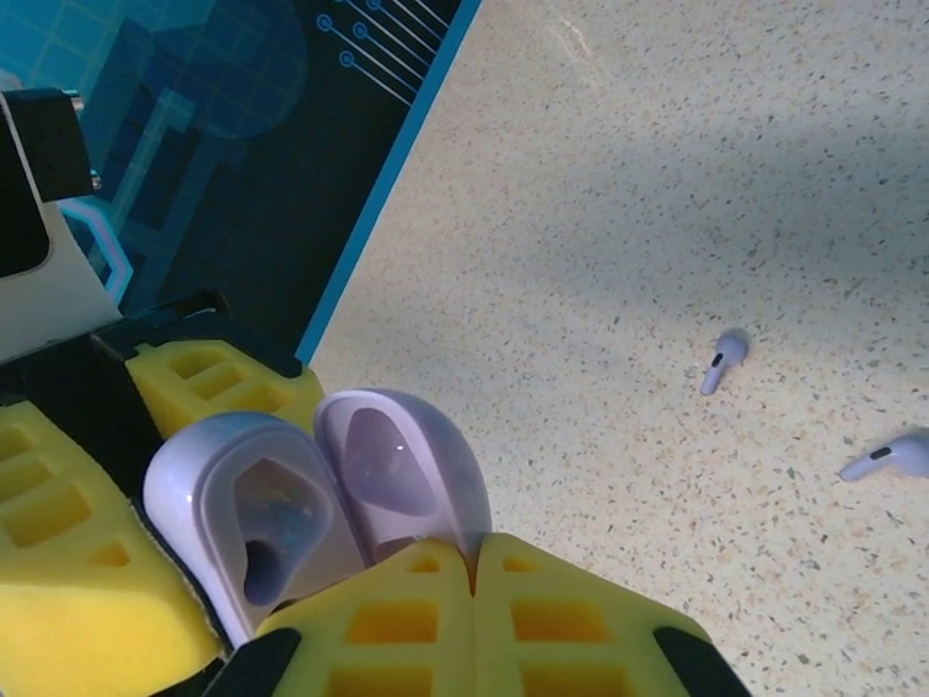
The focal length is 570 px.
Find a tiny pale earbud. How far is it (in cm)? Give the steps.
Pixel: (733, 341)
Opposite edges: (703, 380), (745, 334)
Apparent size = √((745 - 703)² + (380 - 334)²) = 62 px
Real size ≈ 3.3 cm
Distance from the camera = focal length × real size / apparent size = 570 × 3.3 / 62 = 30.3 cm
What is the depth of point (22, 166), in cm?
12.0
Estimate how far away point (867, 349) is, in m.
0.246
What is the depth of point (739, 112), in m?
0.337
